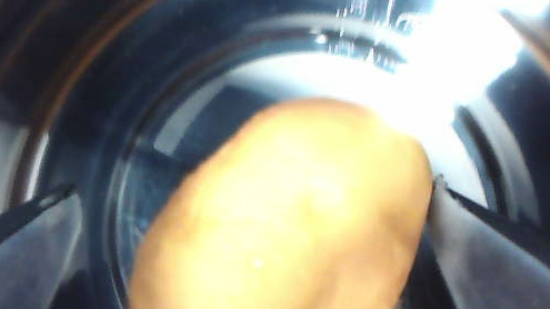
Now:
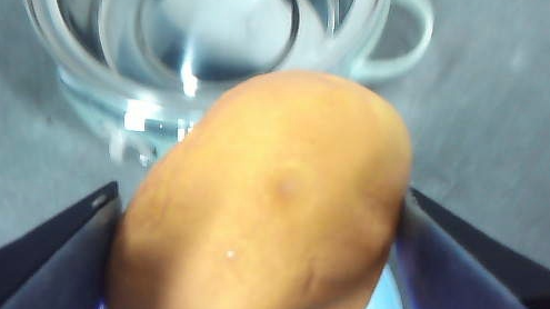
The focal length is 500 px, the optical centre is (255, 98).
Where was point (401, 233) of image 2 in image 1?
on the gripper
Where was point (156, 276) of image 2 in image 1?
moved
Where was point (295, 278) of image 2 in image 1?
moved
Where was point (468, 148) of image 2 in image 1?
out of view
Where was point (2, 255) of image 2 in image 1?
on the gripper
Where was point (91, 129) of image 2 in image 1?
out of view
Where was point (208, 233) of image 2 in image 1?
moved
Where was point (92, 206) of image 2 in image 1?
on the gripper
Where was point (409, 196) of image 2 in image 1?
on the gripper
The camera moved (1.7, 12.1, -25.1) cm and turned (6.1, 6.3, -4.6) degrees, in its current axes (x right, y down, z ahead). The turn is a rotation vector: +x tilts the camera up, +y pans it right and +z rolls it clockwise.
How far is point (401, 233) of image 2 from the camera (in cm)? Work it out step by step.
In image 1: it moves with the camera, so can't triangulate
Estimated depth ≈ 13.2 cm
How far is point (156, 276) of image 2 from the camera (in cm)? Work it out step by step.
In image 1: it moved, so can't triangulate
Estimated depth ≈ 11.0 cm
